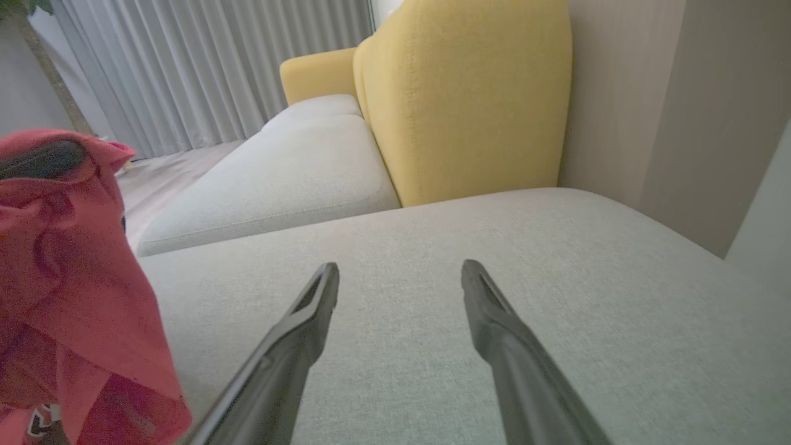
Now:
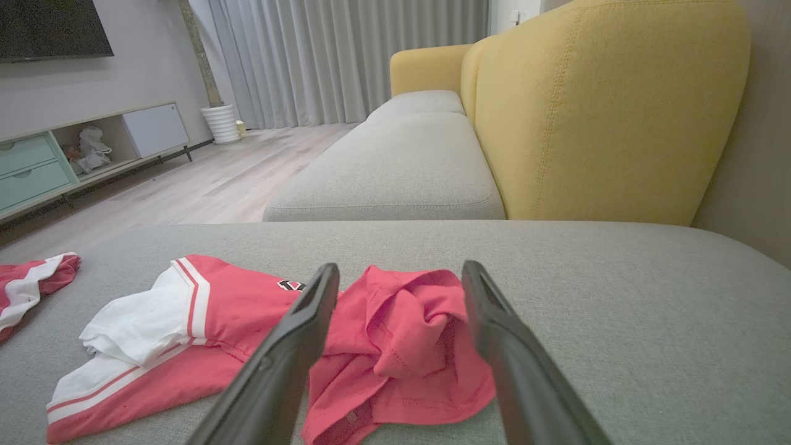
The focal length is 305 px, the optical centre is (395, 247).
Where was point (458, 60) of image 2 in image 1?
[349, 63]
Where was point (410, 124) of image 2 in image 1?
[301, 130]
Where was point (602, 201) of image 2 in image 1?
[475, 177]
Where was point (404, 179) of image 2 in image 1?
[291, 186]
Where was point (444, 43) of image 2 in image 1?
[333, 47]
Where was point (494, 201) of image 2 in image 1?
[385, 194]
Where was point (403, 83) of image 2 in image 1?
[297, 92]
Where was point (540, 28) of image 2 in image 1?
[391, 20]
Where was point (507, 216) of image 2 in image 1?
[400, 206]
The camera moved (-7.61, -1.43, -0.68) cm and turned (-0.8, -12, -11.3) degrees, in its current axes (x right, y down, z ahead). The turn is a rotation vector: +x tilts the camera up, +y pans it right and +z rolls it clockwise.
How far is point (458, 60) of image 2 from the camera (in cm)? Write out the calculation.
Match in image 1: (349, 63)
Lens distortion: small
Without the rotation = (349, 63) rotated by (0.8, 12, 11.3) degrees = (450, 57)
Disparity in x = 450 - 458 = -8 px, too small to triangulate
Estimated depth ~ 245.4 cm
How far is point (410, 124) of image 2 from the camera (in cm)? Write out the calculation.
Match in image 1: (301, 130)
Lens distortion: small
Without the rotation = (301, 130) rotated by (0.8, 12, 11.3) degrees = (391, 120)
Disparity in x = 391 - 410 = -19 px
Pixels from centre = 391 - 395 = -4 px
Depth = (focal length * move right - pixels from centre * move ahead) / disparity = (305 * (-7.61) - (-4) * (-0.68)) / (-19) = (-2321.05 - 2.72) / (-19) = -2323.77 / (-19) = 122.3 cm
